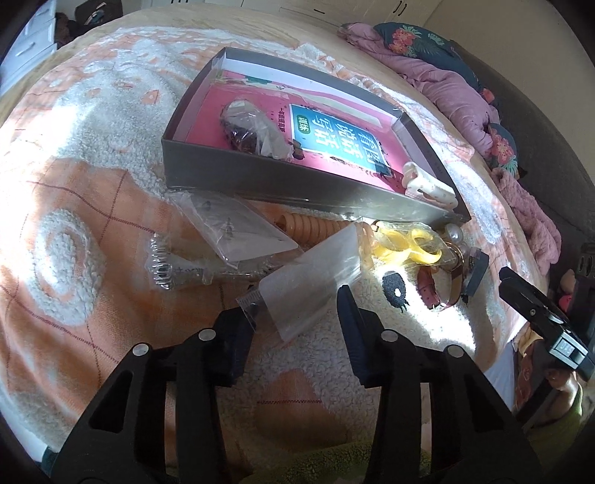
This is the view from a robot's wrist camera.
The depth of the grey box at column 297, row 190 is 150 millimeters.
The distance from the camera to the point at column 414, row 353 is 64 millimeters.
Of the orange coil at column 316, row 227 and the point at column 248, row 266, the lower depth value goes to the point at column 248, row 266.
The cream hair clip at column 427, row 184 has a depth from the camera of 199 millimeters.
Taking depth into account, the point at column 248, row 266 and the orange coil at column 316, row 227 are 62 millimeters apart.
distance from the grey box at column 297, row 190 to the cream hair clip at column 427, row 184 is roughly 142 millimeters
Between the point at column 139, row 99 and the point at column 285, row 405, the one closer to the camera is the point at column 285, row 405.
